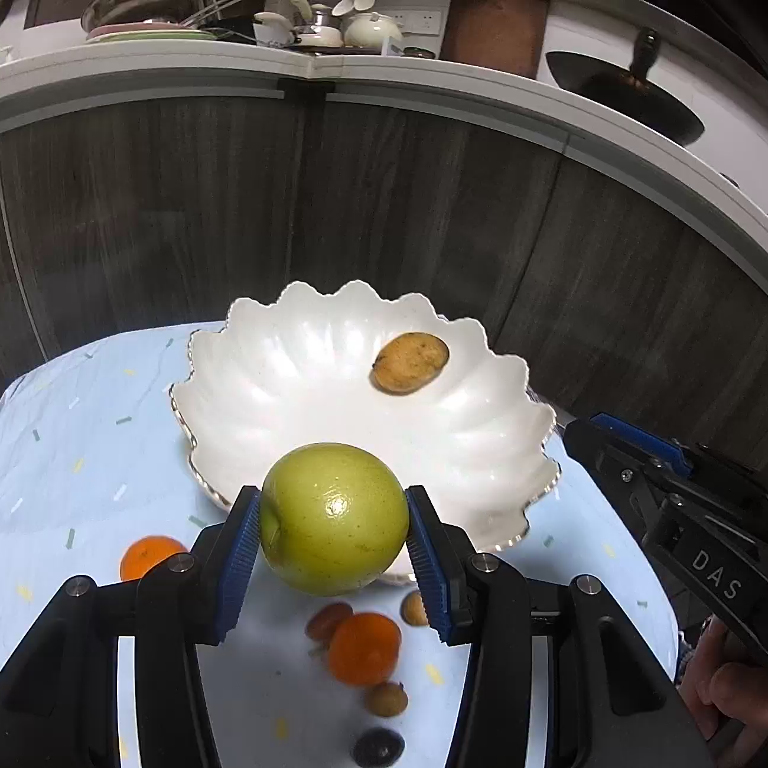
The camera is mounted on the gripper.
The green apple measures 1.6 inches across.
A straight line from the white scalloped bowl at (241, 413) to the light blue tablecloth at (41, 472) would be 7.1 inches long.
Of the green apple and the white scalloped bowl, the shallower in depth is the green apple.
